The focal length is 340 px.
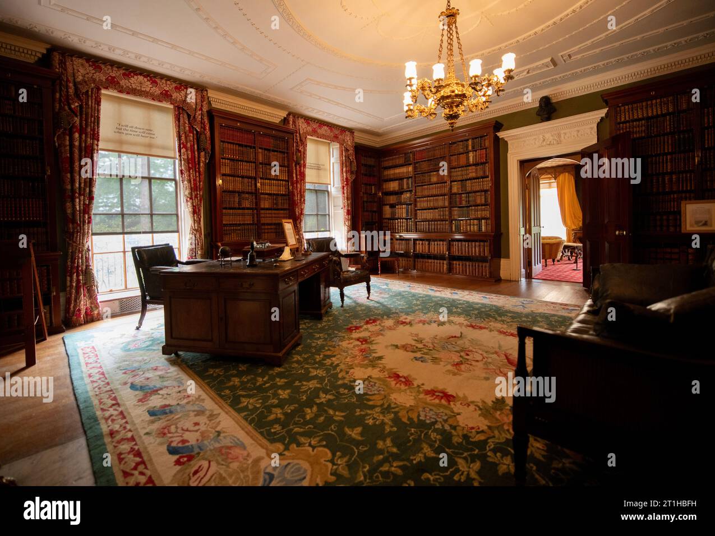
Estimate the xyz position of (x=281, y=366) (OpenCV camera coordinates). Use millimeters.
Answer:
(-656, 855, 2905)

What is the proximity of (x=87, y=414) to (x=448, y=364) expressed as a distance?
8.79 ft

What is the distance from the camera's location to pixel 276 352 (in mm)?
2907

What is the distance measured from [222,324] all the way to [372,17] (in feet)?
12.9

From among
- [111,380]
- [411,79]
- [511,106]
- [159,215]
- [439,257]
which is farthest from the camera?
[439,257]

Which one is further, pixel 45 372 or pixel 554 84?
pixel 554 84

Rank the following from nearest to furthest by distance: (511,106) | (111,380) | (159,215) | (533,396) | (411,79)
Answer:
(533,396)
(111,380)
(411,79)
(159,215)
(511,106)

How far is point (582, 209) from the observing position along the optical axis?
19.5 feet

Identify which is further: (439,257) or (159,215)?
(439,257)

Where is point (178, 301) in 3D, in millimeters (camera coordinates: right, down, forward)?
(-1615, 301, 3048)

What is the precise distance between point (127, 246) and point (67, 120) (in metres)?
1.80

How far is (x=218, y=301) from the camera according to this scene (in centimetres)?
297

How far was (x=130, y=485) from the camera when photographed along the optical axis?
158 centimetres

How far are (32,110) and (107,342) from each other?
3.03 m

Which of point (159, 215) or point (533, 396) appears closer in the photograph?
point (533, 396)

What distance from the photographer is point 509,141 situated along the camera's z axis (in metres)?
6.84

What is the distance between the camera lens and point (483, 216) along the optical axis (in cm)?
721

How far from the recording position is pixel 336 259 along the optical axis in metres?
4.92

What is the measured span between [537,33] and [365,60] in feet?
7.80

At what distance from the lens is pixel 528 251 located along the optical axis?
733cm

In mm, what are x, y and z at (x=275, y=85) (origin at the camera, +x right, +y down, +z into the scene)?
(-1419, -3183, 5852)

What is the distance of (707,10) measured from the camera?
4020mm
